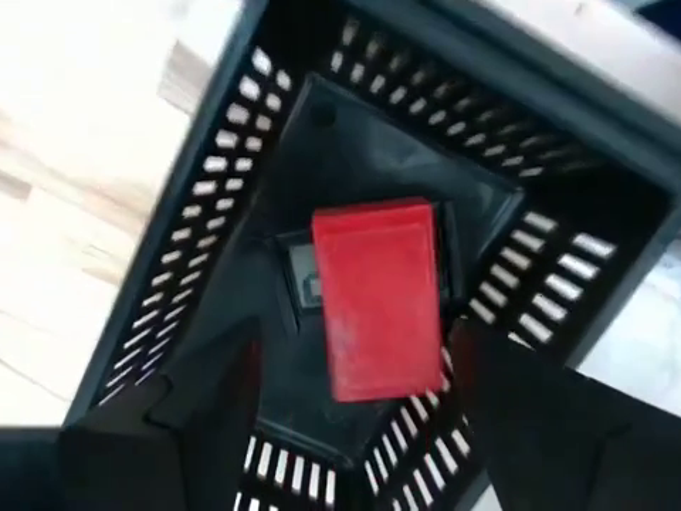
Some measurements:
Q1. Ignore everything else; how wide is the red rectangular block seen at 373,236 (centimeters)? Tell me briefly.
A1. The real width of the red rectangular block seen at 373,236 is roughly 3.4 cm.

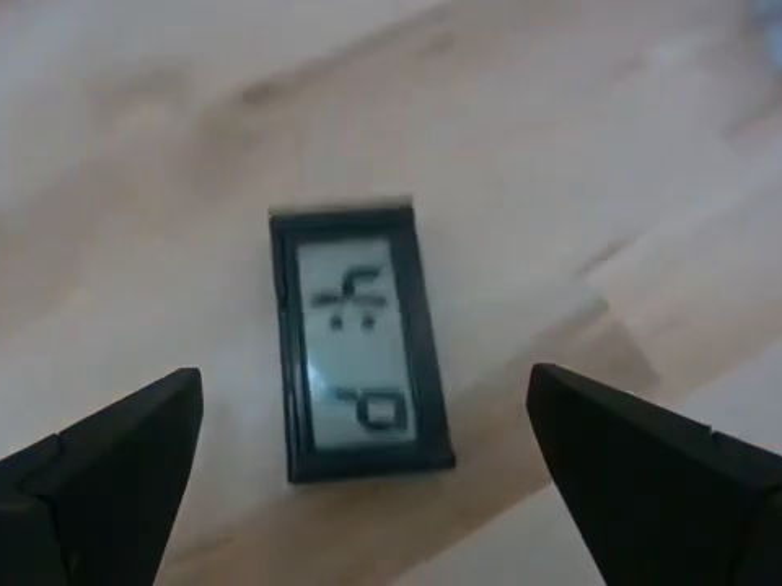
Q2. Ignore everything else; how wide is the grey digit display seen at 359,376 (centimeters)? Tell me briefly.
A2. The real width of the grey digit display seen at 359,376 is roughly 2.0 cm.

